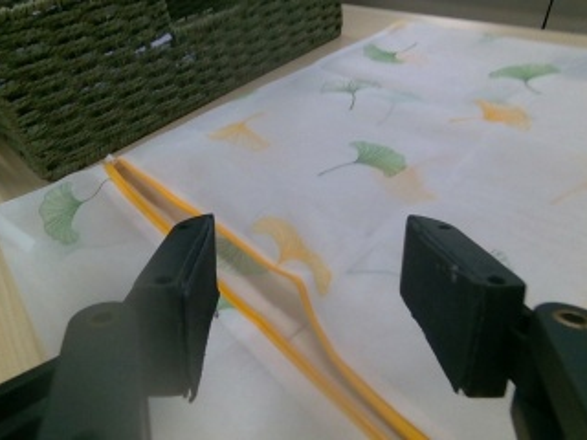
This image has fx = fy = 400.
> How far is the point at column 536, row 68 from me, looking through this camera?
approx. 37 cm
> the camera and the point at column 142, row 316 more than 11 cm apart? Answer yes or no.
no
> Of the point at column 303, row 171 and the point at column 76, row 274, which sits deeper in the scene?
the point at column 303, row 171
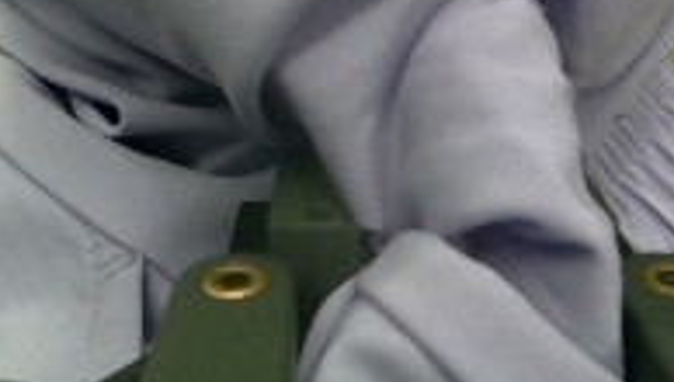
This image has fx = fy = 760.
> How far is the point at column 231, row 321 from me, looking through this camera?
approx. 7 cm
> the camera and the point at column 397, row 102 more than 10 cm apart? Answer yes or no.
no
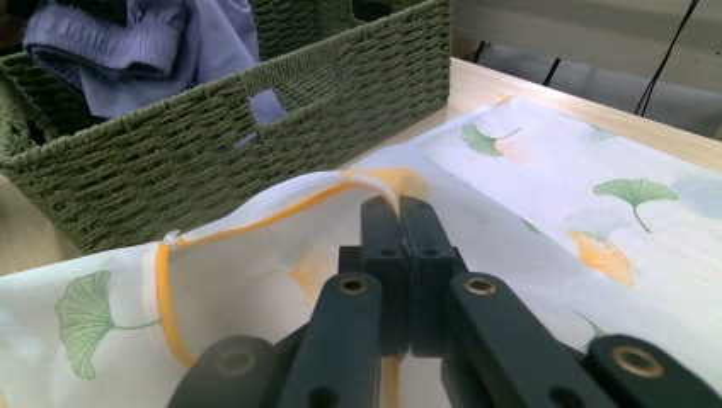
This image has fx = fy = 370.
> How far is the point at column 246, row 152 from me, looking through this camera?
approx. 30 cm
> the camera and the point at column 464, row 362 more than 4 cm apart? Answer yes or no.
yes
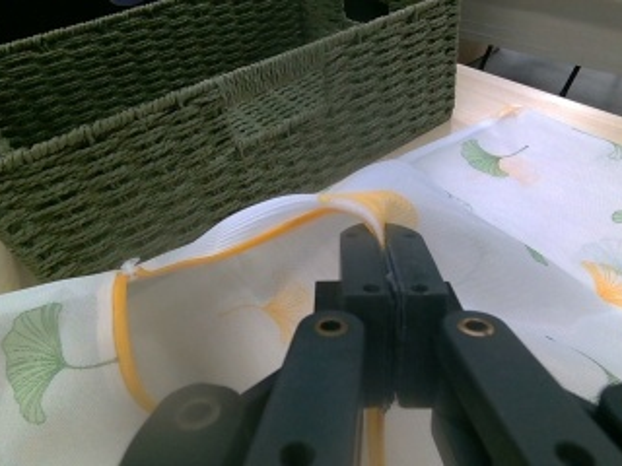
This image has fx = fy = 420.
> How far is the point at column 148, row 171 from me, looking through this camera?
approx. 28 cm
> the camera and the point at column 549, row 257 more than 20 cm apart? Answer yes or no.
yes
